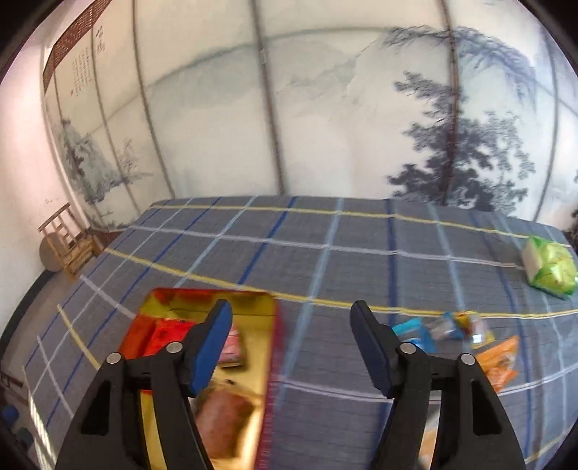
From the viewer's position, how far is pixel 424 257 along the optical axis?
30.5 cm

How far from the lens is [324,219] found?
0.422 metres

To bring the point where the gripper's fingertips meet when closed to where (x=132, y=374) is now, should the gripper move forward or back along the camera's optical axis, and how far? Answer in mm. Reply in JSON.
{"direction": "back", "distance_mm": 74}

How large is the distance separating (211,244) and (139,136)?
746mm

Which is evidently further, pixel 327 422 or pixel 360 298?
pixel 360 298

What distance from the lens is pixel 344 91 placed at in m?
0.447

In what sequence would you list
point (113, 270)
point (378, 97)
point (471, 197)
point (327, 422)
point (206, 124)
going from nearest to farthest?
point (327, 422) → point (113, 270) → point (378, 97) → point (471, 197) → point (206, 124)

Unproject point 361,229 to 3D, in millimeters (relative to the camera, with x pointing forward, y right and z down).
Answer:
(383, 127, -29)

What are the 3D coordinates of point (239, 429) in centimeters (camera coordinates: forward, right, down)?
(14.9, -4.7, 17.0)

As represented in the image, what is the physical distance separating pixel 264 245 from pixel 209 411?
10.85 inches

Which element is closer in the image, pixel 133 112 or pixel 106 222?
pixel 133 112

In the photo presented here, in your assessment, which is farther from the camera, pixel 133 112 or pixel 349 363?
pixel 133 112

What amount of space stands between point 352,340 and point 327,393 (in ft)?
0.220

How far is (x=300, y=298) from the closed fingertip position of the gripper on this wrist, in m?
0.157

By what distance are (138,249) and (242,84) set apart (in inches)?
20.35

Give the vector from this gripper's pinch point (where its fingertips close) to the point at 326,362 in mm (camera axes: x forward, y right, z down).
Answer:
(79, 36, 87)

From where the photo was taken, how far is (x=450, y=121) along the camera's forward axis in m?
0.390

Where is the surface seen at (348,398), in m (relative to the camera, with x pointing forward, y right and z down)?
(0.173, 0.056, 0.149)

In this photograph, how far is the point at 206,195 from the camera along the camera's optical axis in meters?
0.792

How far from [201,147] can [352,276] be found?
0.653 meters

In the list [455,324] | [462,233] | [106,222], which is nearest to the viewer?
[455,324]

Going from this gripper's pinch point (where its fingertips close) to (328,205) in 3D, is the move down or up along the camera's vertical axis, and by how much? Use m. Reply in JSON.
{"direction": "up", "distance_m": 0.120}

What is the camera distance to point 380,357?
2.73 inches

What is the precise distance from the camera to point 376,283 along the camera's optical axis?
0.931ft

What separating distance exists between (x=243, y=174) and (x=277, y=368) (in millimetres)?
620

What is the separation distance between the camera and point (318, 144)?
1.851 ft

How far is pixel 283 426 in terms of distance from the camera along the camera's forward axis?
0.519 ft
